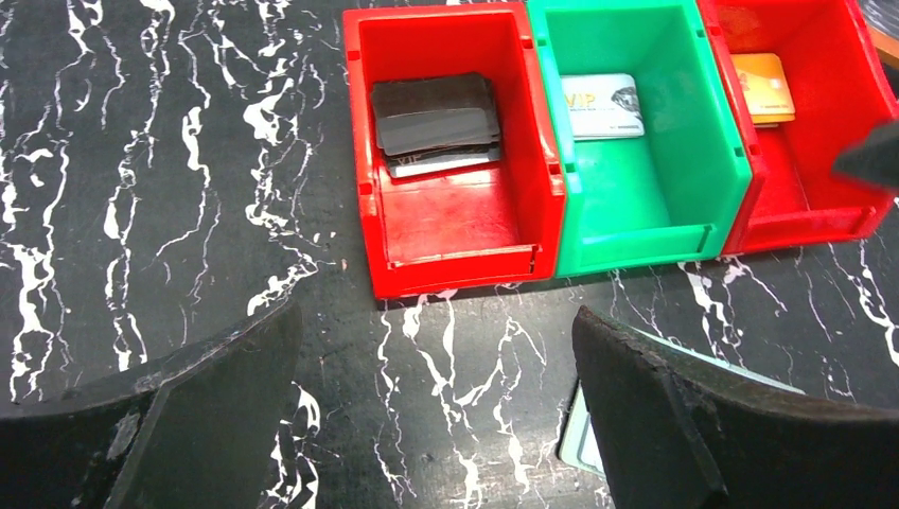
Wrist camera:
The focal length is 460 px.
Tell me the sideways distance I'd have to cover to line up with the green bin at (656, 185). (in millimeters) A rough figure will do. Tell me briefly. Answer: Just about 172 millimeters to the right.
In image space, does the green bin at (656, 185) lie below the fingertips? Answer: No.
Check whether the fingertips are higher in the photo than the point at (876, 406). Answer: Yes.
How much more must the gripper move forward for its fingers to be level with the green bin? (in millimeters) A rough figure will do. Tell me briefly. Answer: Close to 193 millimeters.
